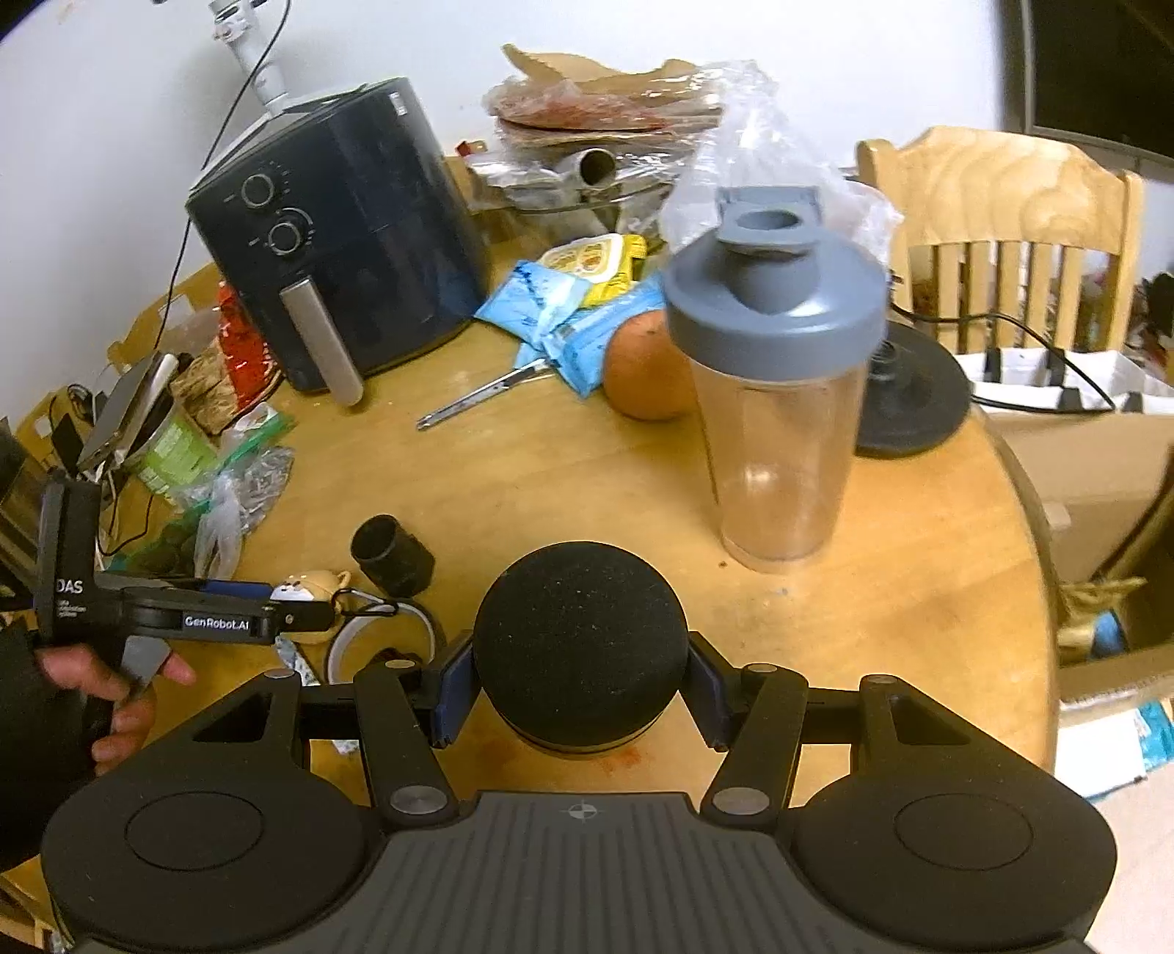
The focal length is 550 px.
If the robot picked up the black cylinder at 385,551, which horizontal direction would it need to carry it to reach the shaker bottle?

right

Work out the camera-relative left/right, up/down and forward/back move that takes the shaker bottle at 776,306 to the spot where the small black round cap at 580,634 is.

65 mm left, then 96 mm down, then 41 mm back

If someone slid the black cylinder over to the shaker bottle, would it travel up or down in the frame?

up

Seen from the camera, does the small black round cap at 580,634 appear closer or farther than the black cylinder?

closer

